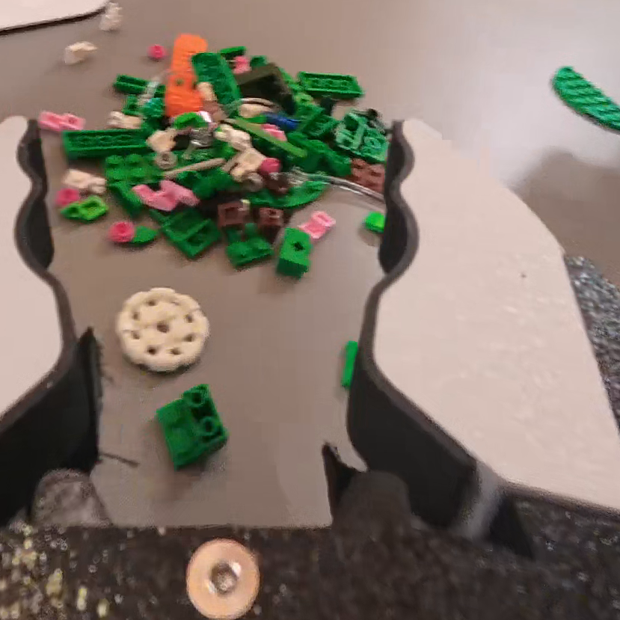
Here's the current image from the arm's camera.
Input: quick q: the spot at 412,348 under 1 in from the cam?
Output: No
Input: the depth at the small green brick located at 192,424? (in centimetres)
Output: 17.2
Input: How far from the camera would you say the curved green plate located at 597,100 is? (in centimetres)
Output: 37.3
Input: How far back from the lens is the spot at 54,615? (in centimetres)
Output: 5.2
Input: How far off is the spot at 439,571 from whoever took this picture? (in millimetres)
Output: 59
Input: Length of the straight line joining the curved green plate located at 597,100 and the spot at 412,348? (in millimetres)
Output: 358
